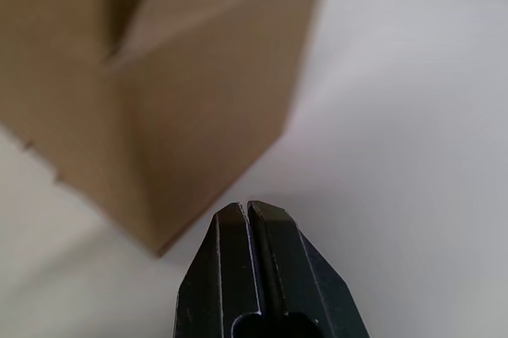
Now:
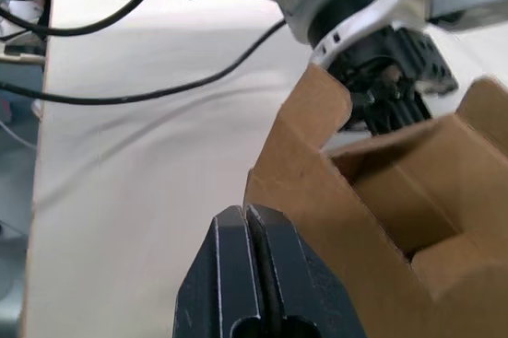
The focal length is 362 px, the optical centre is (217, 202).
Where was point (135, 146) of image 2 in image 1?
out of view
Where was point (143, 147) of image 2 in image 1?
out of view
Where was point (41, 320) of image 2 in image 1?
out of view
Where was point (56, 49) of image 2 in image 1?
out of view
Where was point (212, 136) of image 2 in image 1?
out of view
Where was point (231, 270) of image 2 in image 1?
on the gripper
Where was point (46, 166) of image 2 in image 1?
out of view
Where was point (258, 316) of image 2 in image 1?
on the gripper
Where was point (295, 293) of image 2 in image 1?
on the gripper
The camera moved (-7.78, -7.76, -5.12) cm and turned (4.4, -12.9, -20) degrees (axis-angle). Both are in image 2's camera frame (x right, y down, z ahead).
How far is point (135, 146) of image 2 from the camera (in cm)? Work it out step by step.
In image 1: out of view, so can't triangulate
Depth: about 24.8 cm
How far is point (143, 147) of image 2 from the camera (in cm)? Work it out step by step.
In image 1: out of view, so can't triangulate
Depth: about 24.8 cm
